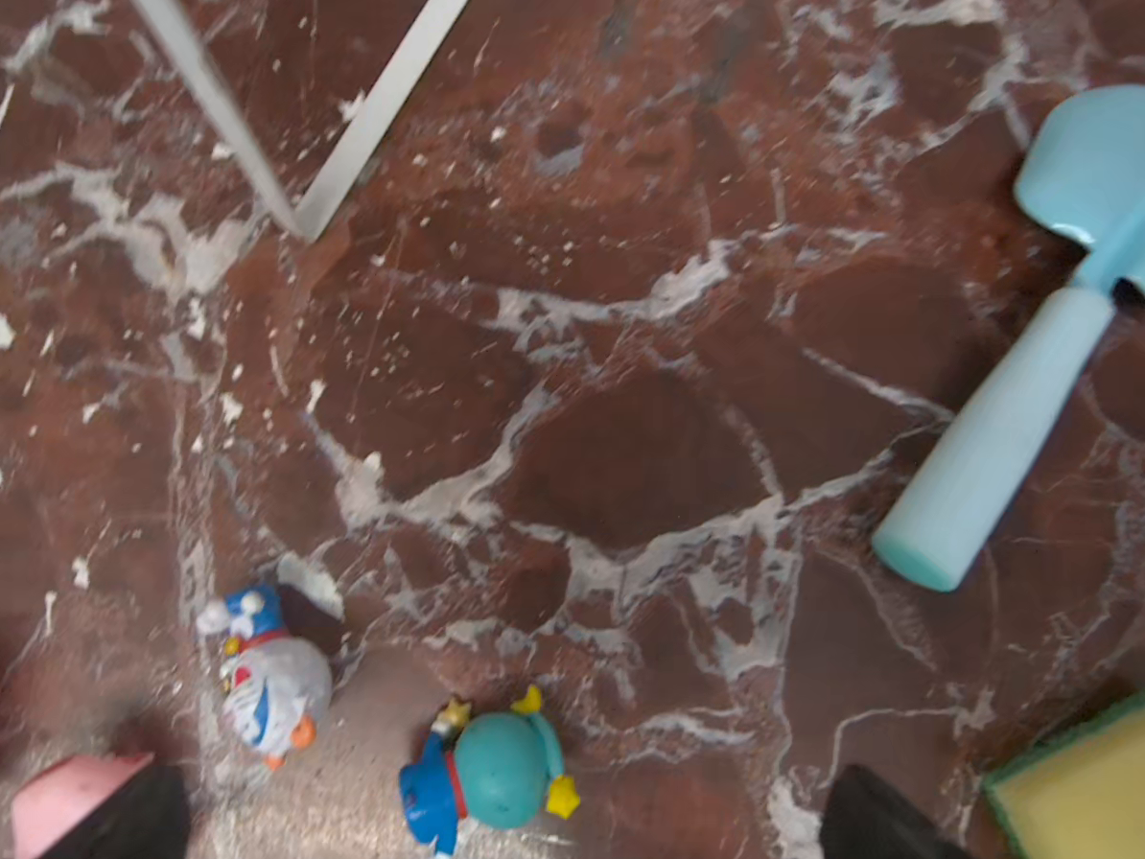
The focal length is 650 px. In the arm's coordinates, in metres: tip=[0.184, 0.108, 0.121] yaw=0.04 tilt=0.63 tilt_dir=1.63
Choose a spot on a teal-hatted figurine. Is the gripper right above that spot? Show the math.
Teal-hatted figurine: pixel (502, 771)
Going straight down, the gripper lands at: (493, 652)
Offset right in the image ≈ 0.002 m
Offset up in the image ≈ -0.027 m
Image right, in the arm's axes = (cos(yaw), sin(yaw)) = (cos(0.04), sin(0.04)) = (0.999, 0.040)
Image up, in the arm's axes = (-sin(yaw), cos(yaw)) = (-0.040, 0.999)
Move = offset right * image right + offset up * image up = 0.002 * (0.999, 0.040) + (-0.027) * (-0.040, 0.999) = (0.003, -0.027) m
New position = tip + move = (0.184, 0.108) + (0.003, -0.027) = (0.187, 0.081) m
Length of the move = sqrt(0.003^2 + (-0.027)^2) = 0.027 m
Lined up (within 0.02 m)? 0.027 >= 0.02, so no
